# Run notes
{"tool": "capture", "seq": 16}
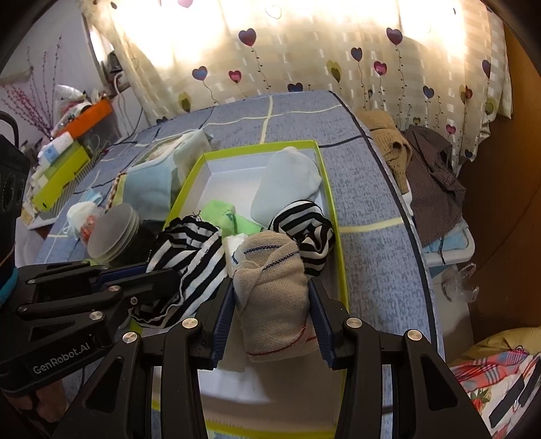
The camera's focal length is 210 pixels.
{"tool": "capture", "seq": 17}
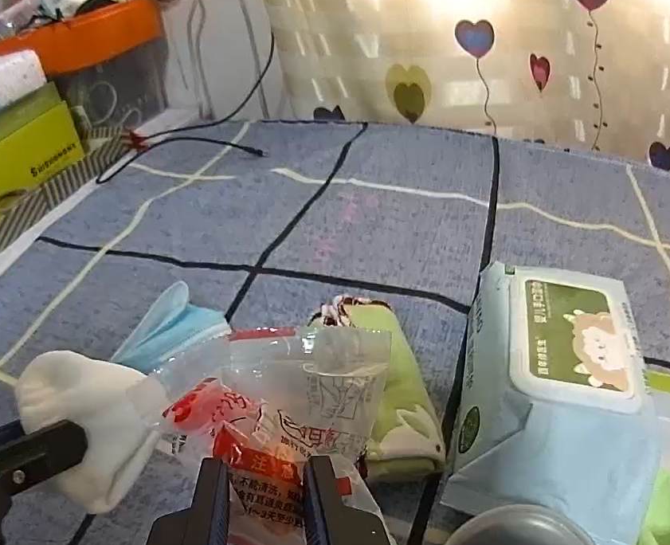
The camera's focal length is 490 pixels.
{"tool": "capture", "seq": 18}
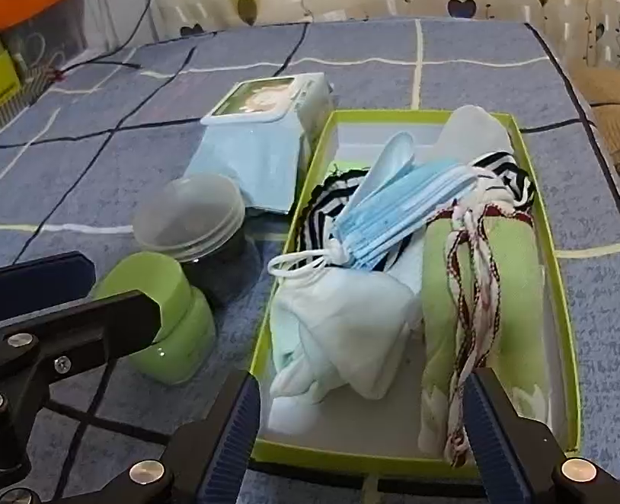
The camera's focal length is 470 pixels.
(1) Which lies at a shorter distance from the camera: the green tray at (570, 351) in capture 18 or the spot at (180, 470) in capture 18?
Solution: The spot at (180, 470) in capture 18 is nearer the lens.
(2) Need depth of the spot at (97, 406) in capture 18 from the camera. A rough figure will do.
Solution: Around 10 inches.
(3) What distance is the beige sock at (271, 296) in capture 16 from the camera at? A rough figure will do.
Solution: I'd estimate 4 inches.
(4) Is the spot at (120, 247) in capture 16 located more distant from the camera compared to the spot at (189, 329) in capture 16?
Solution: yes
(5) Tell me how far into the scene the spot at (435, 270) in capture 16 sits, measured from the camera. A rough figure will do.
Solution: Looks like 21 inches.
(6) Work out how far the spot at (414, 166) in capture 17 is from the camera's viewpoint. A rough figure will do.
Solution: About 20 inches from the camera.
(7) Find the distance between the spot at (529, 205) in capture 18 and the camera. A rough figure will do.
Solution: 11 inches from the camera.
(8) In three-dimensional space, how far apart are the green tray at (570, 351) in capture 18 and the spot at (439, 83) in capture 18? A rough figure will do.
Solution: It's about 14 inches.
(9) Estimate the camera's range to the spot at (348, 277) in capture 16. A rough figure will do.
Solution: Roughly 6 inches.
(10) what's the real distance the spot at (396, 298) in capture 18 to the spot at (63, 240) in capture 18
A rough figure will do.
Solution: Looks like 12 inches.
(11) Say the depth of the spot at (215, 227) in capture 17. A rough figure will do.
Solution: The depth is 17 inches.
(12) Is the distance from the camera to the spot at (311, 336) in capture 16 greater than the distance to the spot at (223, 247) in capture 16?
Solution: no
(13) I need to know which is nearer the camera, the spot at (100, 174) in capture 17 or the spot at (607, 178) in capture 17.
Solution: The spot at (607, 178) in capture 17, it seems.
